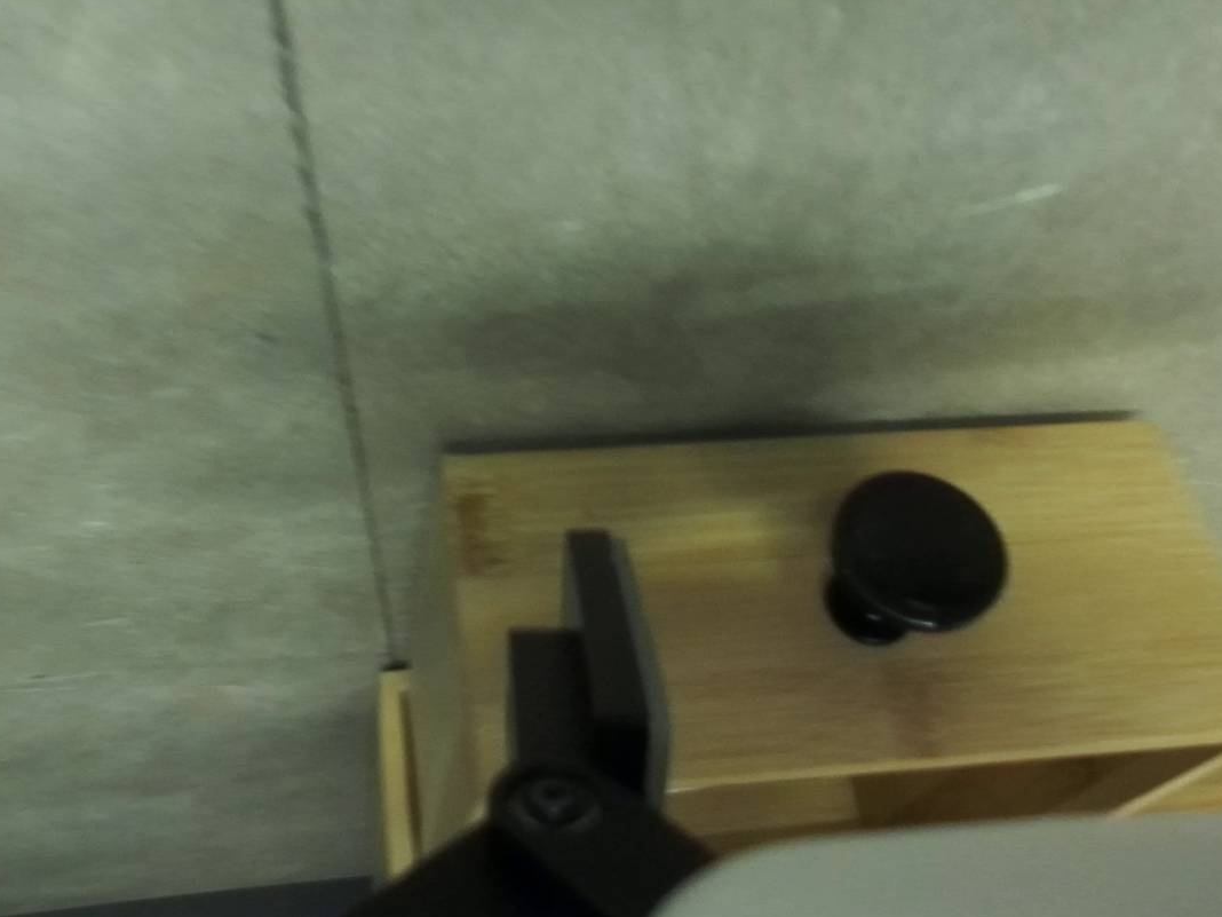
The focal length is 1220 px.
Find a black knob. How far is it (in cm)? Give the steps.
Position in the image: (919, 550)
Opposite edges: (832, 558), (1006, 558)
Size in the image = 1006 - 832 = 174 px
Real size ~ 3.0 cm
Depth = focal length * real size / size in the image = 1220 * 3.0 / 174 = 21.0 cm
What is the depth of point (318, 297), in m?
0.196
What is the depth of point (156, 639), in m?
0.313
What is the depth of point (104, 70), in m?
0.153
